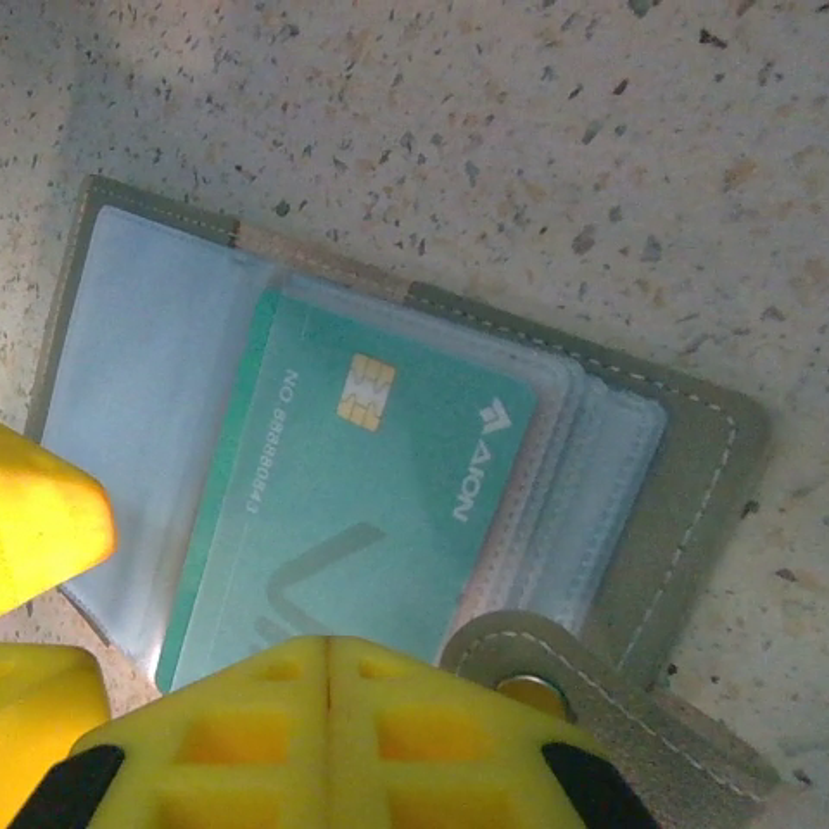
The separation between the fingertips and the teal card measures 1.4 in.
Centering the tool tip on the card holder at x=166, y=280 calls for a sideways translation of 1.4 in left.
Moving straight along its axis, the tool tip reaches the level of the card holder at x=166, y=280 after 3.2 in.
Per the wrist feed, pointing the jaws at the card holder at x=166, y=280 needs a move up.
